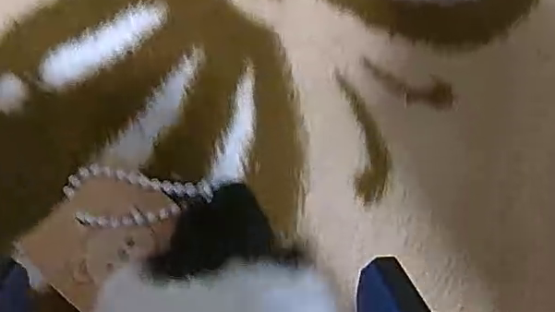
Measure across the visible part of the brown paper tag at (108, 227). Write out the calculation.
Real size ~ 3.9 cm
Edge pixels: (48, 283), (150, 189)
Size in the image = sqrt((150 - 48)**2 + (283 - 189)**2) = 139 px
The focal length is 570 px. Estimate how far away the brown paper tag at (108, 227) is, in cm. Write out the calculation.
Depth = focal length * real size / size in the image = 570 * 3.9 / 139 = 16.0 cm
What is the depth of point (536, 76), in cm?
18.7
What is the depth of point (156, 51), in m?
0.175
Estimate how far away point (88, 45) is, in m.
0.174
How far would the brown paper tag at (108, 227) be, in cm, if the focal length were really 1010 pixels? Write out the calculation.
Depth = focal length * real size / size in the image = 1010 * 3.9 / 139 = 28.3 cm
